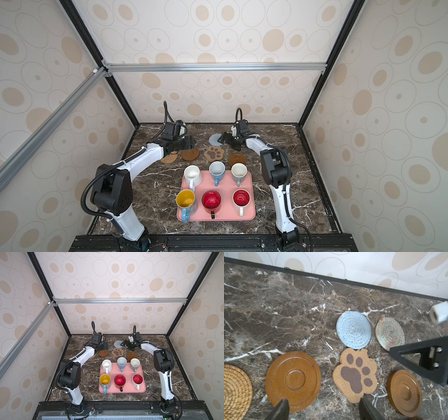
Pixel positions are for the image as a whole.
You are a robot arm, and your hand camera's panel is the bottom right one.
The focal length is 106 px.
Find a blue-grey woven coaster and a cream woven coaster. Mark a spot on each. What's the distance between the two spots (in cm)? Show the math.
Blue-grey woven coaster: pixel (353, 329), depth ≈ 29.1 cm
Cream woven coaster: pixel (390, 335), depth ≈ 32.4 cm
Offset across the image ≈ 12.3 cm
Depth offset = 32.4 - 29.1 = 3.3 cm
Total distance = √(offset across the image² + depth offset²) = √(12.3² + 3.3²) = 12.7 cm
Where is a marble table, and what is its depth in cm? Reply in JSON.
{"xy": [256, 316], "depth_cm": 23.4}
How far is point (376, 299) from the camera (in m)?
0.36
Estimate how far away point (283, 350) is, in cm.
23.1
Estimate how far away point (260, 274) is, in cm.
26.1
